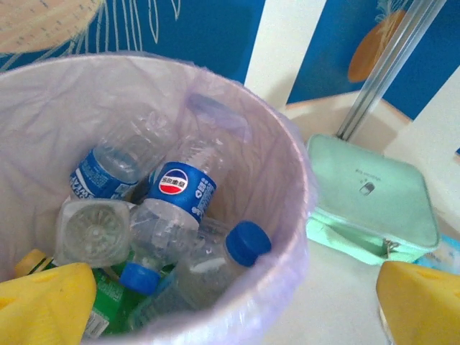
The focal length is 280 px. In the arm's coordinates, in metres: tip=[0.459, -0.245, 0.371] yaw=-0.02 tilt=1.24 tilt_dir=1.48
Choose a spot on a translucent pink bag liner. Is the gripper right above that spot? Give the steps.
Translucent pink bag liner: at (65, 108)
Going straight down, the gripper lands at: (213, 324)
Gap right in the image ≈ -0.153 m
Gap up in the image ≈ 0.202 m
Image right, in the arm's axes = (cos(yaw), sin(yaw)) = (cos(-0.02), sin(-0.02)) = (1.000, -0.020)
Image up, in the arm's axes = (-sin(yaw), cos(yaw)) = (0.020, 1.000)
Move = gap right · image right + gap up · image up = -0.153 · (1.000, -0.020) + 0.202 · (0.020, 1.000) = (-0.149, 0.205) m
Goal = tip + move = (0.459, -0.245) + (-0.149, 0.205) = (0.310, -0.040) m
Length of the move = √((-0.149)² + 0.205²) = 0.253 m
Lined up (within 0.02 m)? 0.253 ≥ 0.02, so no
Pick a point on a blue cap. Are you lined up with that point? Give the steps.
Blue cap: at (248, 243)
Going straight down, the gripper lands at: (213, 324)
Gap right in the image ≈ 0.027 m
Gap up in the image ≈ 0.066 m
Image right, in the arm's axes = (cos(yaw), sin(yaw)) = (cos(-0.02), sin(-0.02)) = (1.000, -0.020)
Image up, in the arm's axes = (-sin(yaw), cos(yaw)) = (0.020, 1.000)
Move = gap right · image right + gap up · image up = 0.027 · (1.000, -0.020) + 0.066 · (0.020, 1.000) = (0.028, 0.065) m
Goal = tip + move = (0.459, -0.245) + (0.028, 0.065) = (0.487, -0.180) m
Length of the move = √(0.028² + 0.065²) = 0.071 m
Lined up (within 0.02 m)? 0.071 ≥ 0.02, so no
